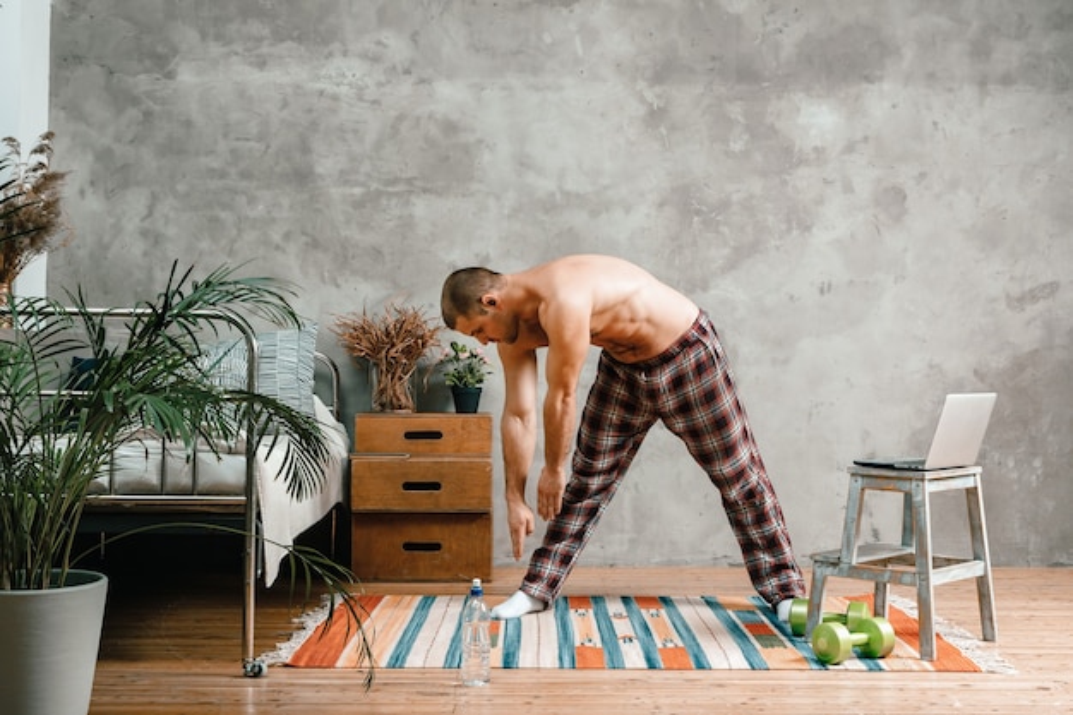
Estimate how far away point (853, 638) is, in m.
3.176
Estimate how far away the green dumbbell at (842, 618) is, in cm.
343.9
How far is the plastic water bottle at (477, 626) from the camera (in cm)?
310.2
